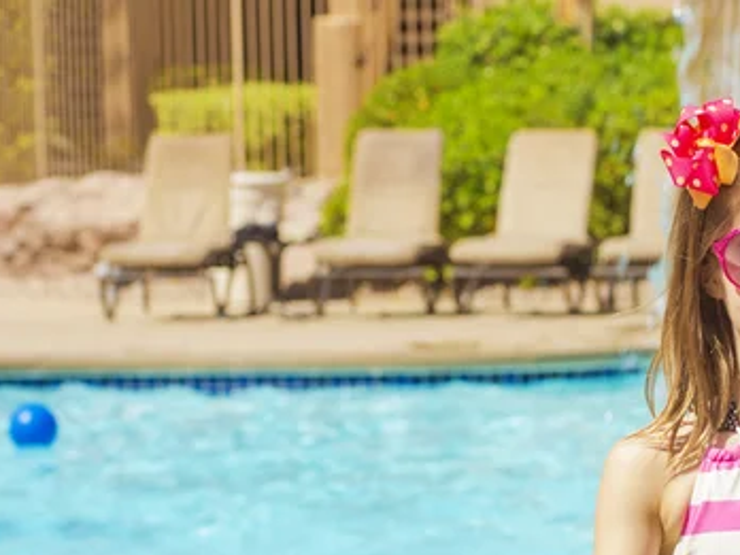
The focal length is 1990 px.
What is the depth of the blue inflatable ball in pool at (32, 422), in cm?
1086.7
